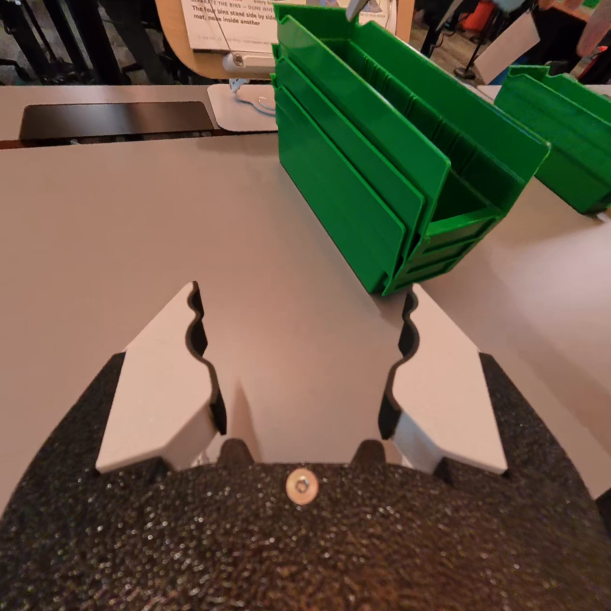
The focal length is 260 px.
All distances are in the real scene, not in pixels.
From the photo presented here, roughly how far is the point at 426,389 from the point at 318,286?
22.2 centimetres

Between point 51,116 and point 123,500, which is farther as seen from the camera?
point 51,116

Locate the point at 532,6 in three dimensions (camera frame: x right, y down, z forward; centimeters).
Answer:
(191.1, -251.6, 222.4)

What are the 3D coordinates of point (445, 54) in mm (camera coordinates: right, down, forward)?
(1679, -3011, 3165)

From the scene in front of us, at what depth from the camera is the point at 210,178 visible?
36.2 centimetres

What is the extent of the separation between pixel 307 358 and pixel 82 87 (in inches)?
23.29

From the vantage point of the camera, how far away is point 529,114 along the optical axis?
463 mm

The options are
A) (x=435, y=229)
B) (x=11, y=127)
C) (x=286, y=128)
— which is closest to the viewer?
(x=435, y=229)

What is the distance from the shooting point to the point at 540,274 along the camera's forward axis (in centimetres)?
34.8

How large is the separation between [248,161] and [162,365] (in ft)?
1.288

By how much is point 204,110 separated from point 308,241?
33.8 centimetres

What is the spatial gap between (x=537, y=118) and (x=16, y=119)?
0.816m

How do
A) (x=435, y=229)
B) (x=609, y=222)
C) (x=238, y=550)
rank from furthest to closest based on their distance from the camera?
(x=609, y=222) > (x=435, y=229) > (x=238, y=550)

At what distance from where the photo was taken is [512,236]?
1.256 ft

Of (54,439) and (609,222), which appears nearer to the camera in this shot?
(54,439)

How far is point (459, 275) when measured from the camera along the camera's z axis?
329 millimetres

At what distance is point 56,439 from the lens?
0.201 feet

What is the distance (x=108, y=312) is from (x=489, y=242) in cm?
46.8

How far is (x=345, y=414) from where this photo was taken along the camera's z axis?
0.224 m

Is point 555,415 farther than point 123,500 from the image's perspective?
Yes

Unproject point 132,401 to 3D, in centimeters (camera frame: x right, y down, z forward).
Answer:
(-4.6, 2.6, 6.9)

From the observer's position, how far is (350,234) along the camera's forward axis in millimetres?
285

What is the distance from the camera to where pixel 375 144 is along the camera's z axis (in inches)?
8.30
